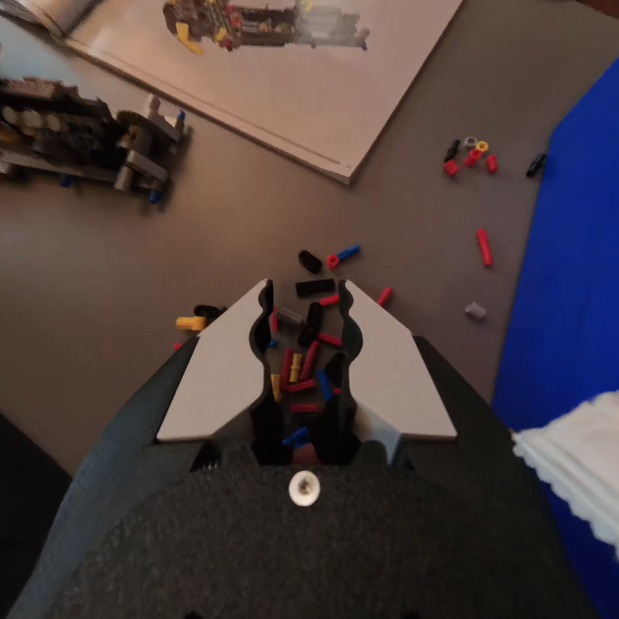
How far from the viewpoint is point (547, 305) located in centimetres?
12.5

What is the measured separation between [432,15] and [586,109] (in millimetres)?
138

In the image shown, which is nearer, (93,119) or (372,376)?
(372,376)

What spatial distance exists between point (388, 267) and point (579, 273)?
0.279ft

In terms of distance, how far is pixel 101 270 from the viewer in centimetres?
17.1

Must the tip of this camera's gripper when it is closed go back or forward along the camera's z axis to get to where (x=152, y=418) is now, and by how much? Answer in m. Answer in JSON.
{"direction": "back", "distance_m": 0.086}

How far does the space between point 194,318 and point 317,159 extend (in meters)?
0.13

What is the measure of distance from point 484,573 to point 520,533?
0.044 feet

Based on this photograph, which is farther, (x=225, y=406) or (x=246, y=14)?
(x=246, y=14)

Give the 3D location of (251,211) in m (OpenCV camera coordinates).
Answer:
(-0.039, -0.066, 0.175)

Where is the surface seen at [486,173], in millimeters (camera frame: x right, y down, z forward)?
(118, -90, 173)

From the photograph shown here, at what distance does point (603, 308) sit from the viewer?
94 mm

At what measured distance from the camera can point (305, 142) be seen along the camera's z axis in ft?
0.59

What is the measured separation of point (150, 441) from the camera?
0.201 ft

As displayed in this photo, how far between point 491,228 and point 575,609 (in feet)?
0.58

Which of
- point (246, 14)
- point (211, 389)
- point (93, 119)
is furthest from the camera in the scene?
point (246, 14)

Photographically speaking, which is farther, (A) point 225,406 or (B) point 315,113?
(B) point 315,113

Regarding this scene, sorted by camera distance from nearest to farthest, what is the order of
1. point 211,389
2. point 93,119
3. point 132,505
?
point 132,505 → point 211,389 → point 93,119

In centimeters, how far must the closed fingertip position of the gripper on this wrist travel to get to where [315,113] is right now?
13.0

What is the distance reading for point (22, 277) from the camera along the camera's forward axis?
0.17 m

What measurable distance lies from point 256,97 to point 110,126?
10.0cm

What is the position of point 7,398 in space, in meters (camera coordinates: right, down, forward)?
(-0.183, 0.054, 0.157)

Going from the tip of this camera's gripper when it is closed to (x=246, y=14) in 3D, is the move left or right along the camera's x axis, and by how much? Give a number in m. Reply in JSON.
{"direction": "left", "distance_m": 0.049}

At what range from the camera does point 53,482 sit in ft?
0.45

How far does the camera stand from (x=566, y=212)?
13.4 centimetres

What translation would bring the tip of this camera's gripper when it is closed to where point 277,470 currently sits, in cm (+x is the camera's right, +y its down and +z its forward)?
(-0.6, 4.8, -10.0)

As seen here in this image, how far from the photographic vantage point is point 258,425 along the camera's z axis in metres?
0.07
